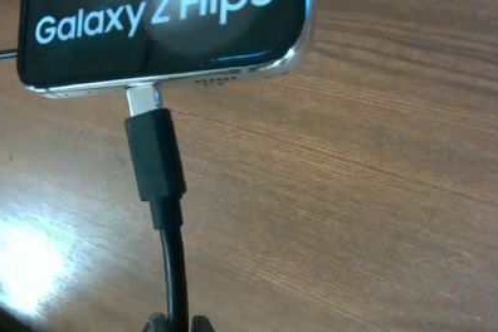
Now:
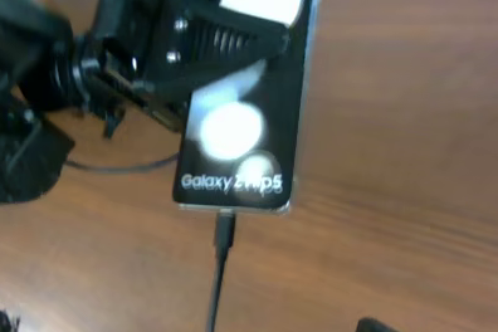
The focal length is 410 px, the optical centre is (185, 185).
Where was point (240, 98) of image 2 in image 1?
out of view
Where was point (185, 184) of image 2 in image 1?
moved
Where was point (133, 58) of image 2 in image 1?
out of view
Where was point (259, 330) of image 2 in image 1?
[285, 244]
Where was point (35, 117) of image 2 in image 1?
out of view
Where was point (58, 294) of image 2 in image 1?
[21, 208]
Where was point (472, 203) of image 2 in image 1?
out of view
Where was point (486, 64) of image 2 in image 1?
out of view
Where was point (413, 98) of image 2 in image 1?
out of view
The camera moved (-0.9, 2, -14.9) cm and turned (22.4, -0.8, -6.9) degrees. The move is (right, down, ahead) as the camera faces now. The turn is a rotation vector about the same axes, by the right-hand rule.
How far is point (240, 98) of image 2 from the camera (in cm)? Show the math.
In image 1: out of view, so can't triangulate
Depth ≈ 22.3 cm
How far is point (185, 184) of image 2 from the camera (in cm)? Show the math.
In image 1: it moved, so can't triangulate
Depth ≈ 22.9 cm
